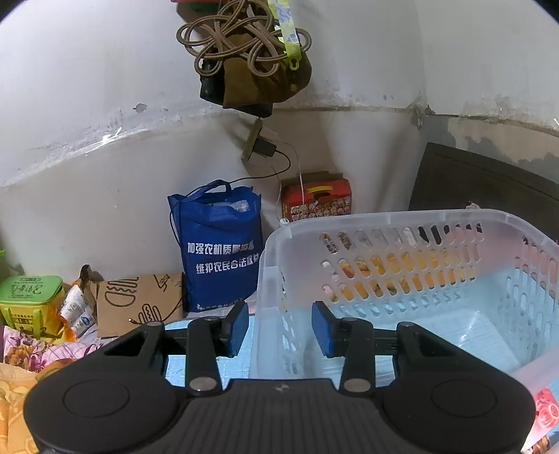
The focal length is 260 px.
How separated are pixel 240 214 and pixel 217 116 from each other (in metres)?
0.307

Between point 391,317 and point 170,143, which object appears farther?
point 170,143

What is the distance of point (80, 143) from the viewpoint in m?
0.537

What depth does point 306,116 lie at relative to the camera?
30.86 inches

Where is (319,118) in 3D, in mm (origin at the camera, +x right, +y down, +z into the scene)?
(136, -450, 803)

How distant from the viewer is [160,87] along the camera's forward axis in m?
0.573

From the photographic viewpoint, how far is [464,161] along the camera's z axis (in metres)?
0.833

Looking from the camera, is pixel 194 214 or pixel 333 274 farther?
pixel 194 214

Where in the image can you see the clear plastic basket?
(401, 223)

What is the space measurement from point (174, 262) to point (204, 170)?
1.035 ft

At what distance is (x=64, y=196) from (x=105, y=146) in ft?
0.655

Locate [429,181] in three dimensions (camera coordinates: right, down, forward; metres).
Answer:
(0.670, -0.305, 1.003)

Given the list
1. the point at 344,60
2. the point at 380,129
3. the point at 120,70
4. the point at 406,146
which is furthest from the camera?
the point at 406,146

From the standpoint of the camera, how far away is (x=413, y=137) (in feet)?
3.254

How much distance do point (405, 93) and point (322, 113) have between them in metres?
0.456

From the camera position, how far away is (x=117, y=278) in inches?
29.56

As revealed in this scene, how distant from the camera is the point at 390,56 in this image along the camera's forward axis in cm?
77.7

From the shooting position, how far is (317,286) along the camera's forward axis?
0.242 meters
